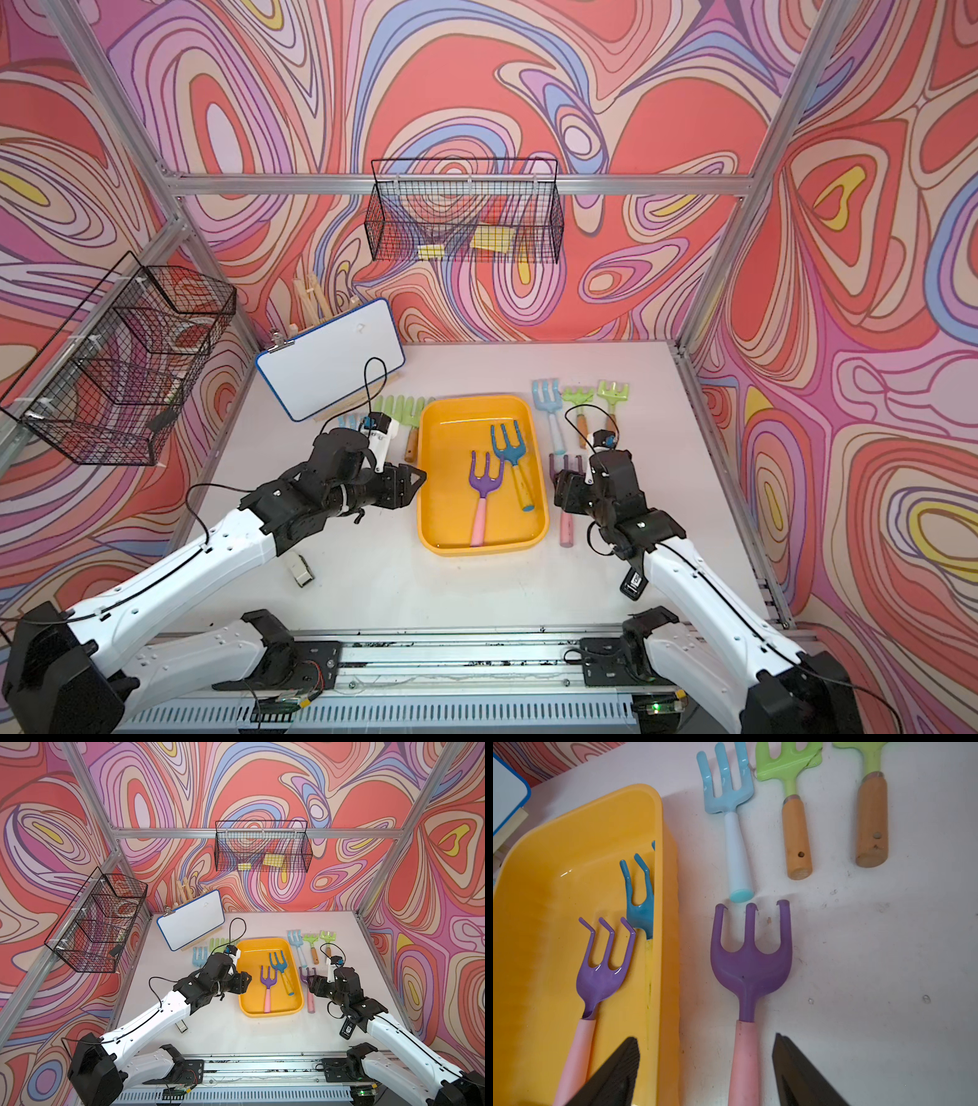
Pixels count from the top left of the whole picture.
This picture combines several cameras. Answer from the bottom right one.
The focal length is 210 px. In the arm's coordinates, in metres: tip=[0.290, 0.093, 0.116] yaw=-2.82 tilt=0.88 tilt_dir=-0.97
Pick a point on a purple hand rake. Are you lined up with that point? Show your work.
Purple hand rake: at (748, 969)
Where the gripper would land, going straight down: (743, 1035)
Gap right in the picture ~ 0.006 m
Gap up in the picture ~ 0.049 m
Picture right, in the arm's axes = (cos(yaw), sin(yaw)) = (cos(-2.82), sin(-2.82)) = (-0.949, -0.316)
Picture up, in the arm's axes = (-sin(yaw), cos(yaw)) = (0.316, -0.949)
Move = gap right * picture right + gap up * picture up = 0.006 * (-0.949, -0.316) + 0.049 * (0.316, -0.949) = (0.010, -0.048) m
Goal = tip + move = (0.290, 0.093) + (0.010, -0.048) = (0.300, 0.045) m
Length of the move = sqrt(0.010**2 + (-0.048)**2) = 0.049 m
Lined up (within 0.02 m)? 0.049 >= 0.02, so no
